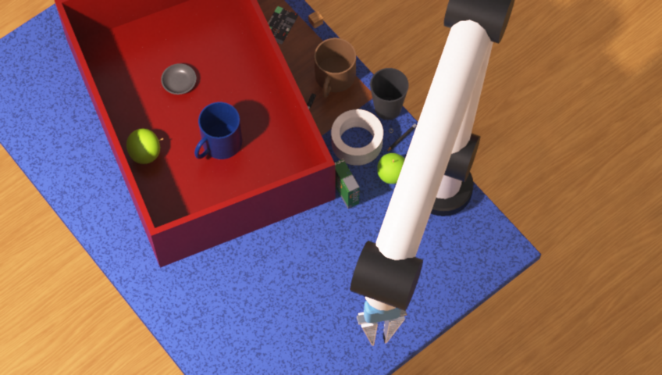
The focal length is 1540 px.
What's the camera's distance to the mug @ <335, 66>? Measure in meters. Answer in a sentence.

It's roughly 3.43 meters from the lens.

What's the z-distance of the card @ <282, 23> from the camera? Measure in meters. Tell me briefly.

Roughly 3.48 meters from the viewpoint.

What distance is the block @ <315, 19> from the camera at? Measure in meters. Tell me briefly.

3.46 meters, roughly.

What distance separates the cup @ <389, 92> from the camera? Measure in meters. Tell me briefly.

About 3.38 meters from the camera.

Does point <165, 255> fall at a range of less than 5.6 meters from the camera?

Yes.

I want to know how far point <222, 58> is from the camera. Measure in meters. Tell me briefly.

Depth: 3.44 meters.

Tell me how far into the scene point <204, 113> sits, measured from the camera. Measure in meters. Tell me briefly.

About 3.29 meters.

